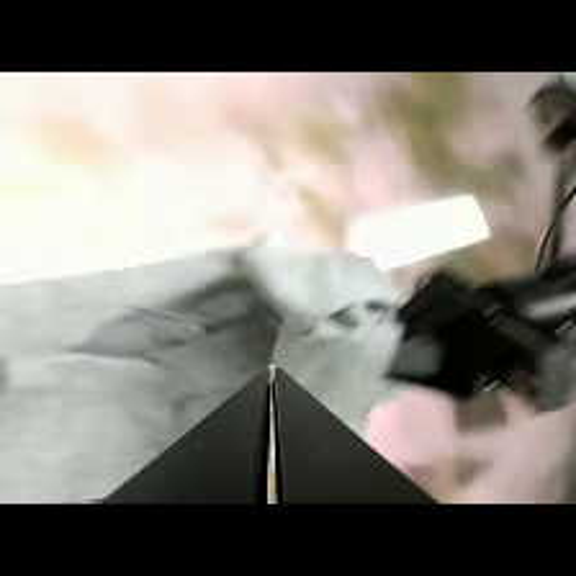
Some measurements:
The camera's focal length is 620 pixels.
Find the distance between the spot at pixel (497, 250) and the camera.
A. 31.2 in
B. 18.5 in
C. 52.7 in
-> A
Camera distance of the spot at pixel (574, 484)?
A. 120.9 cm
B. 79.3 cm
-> B
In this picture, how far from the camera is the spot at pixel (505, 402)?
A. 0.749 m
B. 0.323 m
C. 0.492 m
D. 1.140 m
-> A
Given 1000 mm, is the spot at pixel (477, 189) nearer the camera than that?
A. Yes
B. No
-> A
